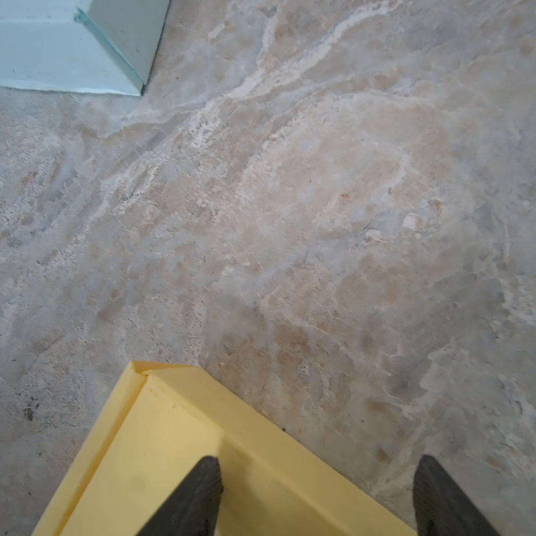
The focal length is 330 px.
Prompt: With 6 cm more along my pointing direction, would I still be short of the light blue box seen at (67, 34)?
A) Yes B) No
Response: A

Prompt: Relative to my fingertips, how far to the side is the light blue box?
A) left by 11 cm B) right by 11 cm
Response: A

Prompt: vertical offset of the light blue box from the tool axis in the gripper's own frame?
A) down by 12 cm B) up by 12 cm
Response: B

